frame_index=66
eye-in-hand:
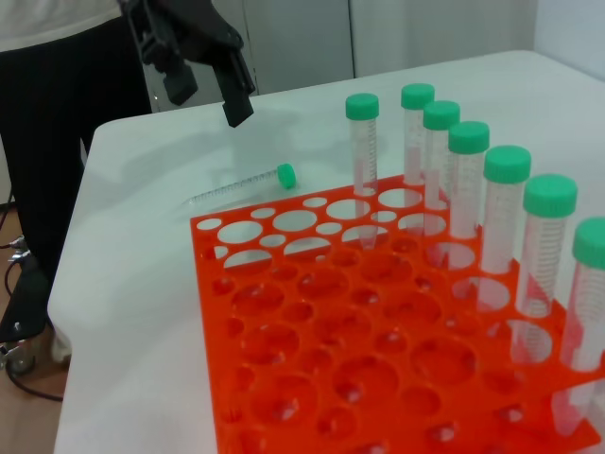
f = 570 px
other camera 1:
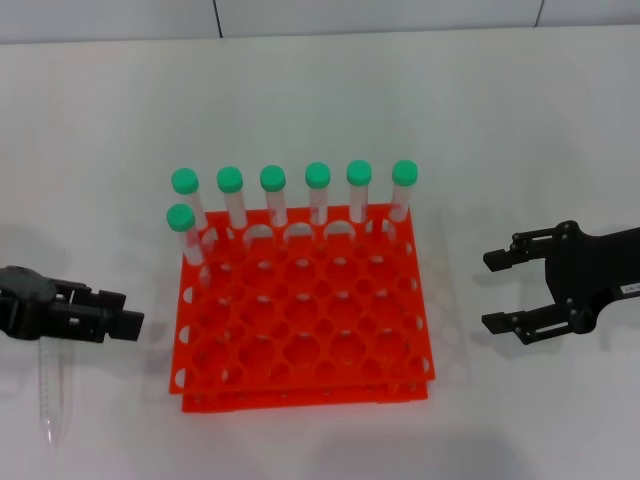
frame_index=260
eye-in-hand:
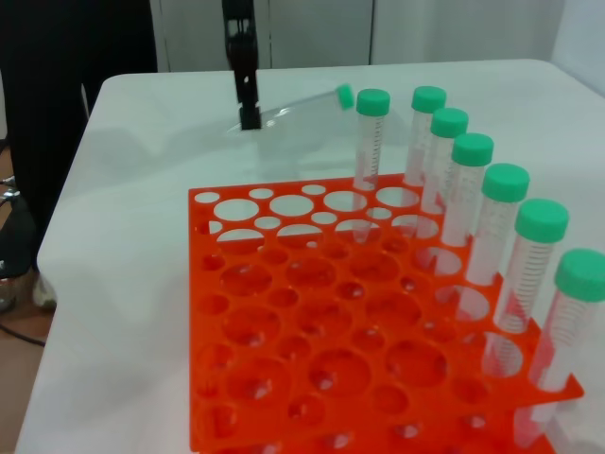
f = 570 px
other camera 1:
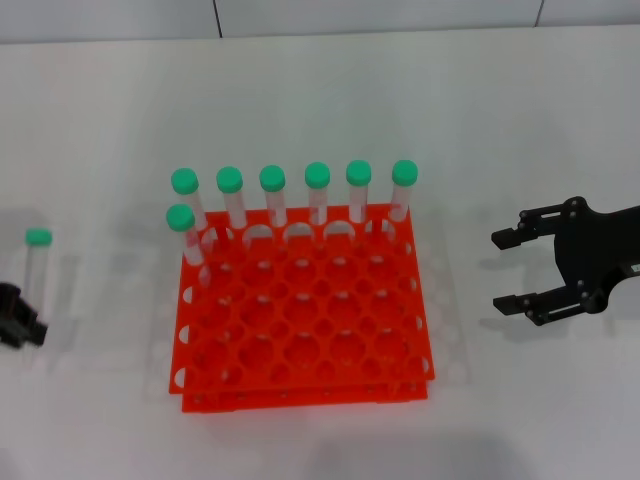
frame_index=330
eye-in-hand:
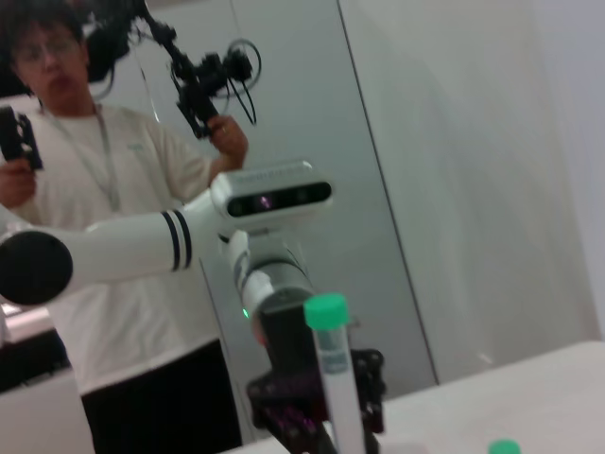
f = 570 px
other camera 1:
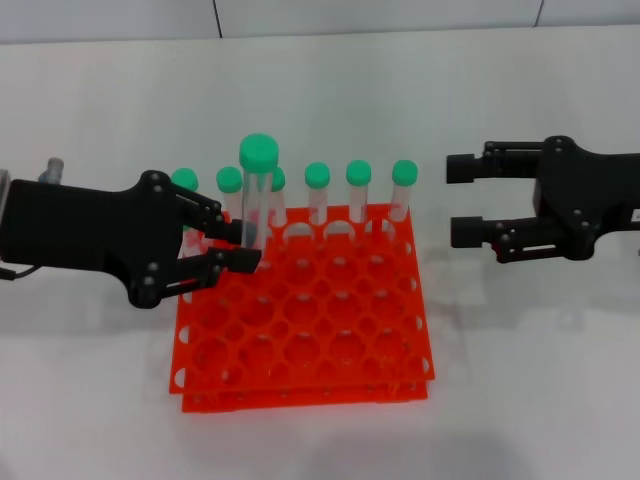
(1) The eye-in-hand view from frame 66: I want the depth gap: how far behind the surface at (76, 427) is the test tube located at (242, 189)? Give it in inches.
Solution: 9 inches.
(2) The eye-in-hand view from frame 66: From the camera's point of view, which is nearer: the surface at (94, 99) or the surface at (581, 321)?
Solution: The surface at (581, 321).
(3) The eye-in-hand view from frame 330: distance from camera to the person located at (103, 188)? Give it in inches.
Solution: 50 inches.
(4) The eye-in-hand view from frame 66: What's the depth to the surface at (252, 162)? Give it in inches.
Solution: 23 inches.
